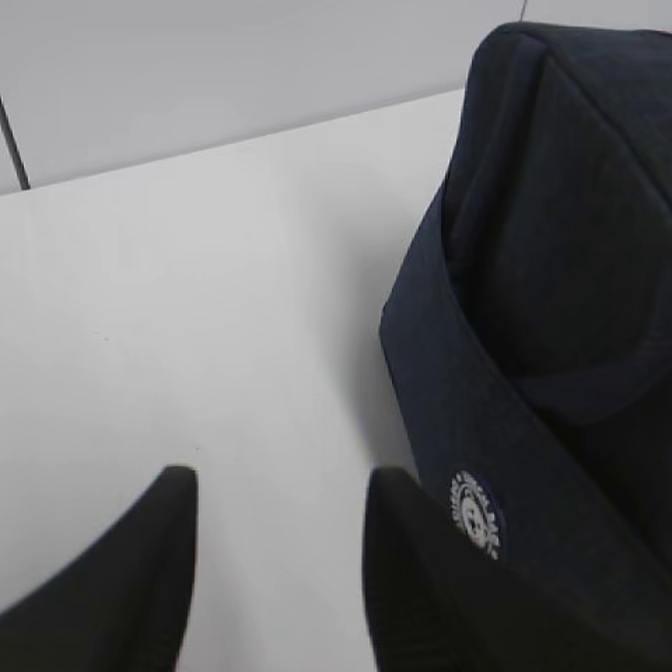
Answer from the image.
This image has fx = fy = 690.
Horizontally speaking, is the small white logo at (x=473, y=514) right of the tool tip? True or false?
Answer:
true
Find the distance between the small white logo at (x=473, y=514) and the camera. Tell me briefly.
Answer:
252 millimetres.
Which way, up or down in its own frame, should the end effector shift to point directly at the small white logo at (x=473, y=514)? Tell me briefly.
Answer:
Move down.
